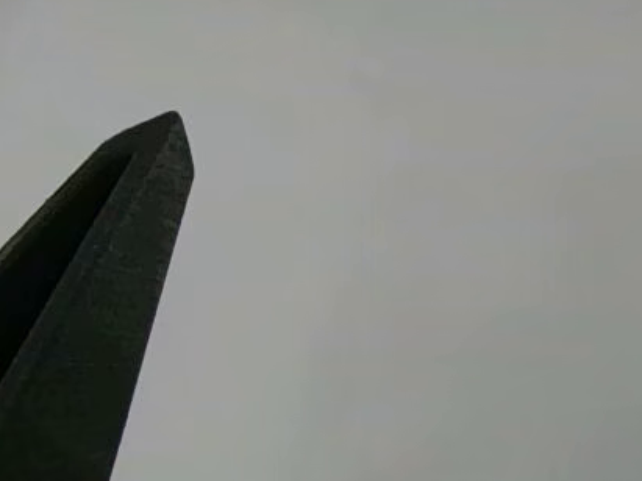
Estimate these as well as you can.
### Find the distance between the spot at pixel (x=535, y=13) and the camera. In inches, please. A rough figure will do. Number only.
15

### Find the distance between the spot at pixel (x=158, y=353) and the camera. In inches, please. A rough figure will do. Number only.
11

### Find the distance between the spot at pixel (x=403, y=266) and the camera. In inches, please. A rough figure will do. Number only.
11

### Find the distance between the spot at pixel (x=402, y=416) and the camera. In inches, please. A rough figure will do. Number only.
10

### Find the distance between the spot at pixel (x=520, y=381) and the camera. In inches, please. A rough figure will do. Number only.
10

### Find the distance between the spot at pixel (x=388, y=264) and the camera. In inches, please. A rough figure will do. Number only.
11

